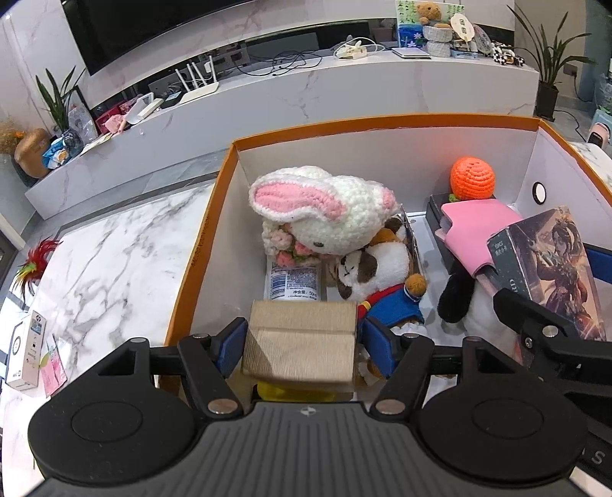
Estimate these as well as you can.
Question: Please compare the pink case located at (478,226) and the orange-rimmed white storage box located at (383,122) and say which is nearer to the camera.
Answer: The pink case.

Question: Could you work out the distance between the plush dog located at (375,272) and the tube located at (293,281) (cm)? No need to be exact. Say it as you would aloud.
Answer: Seven centimetres.

Question: Estimate the distance between the camera and the tan cardboard box located at (302,344). (Unit: cm) No need to be exact. Say it as you would aloud.
Answer: Thirteen centimetres.

Question: What depth does the camera see the plush dog located at (375,272) at (cm)? No need to be exact. Say it as you would aloud.
Answer: Twenty centimetres.

Question: What is the direct line distance between the spot at pixel (391,203) and the orange-rimmed white storage box located at (383,122) (cm)? No need to be exact. Say it as you would aloud.
Answer: Eight centimetres.

Question: What's the distance to the tube located at (293,281) from the camera position (cm)? No need to be exact. Say it as you would aloud.
Answer: Twenty-four centimetres.

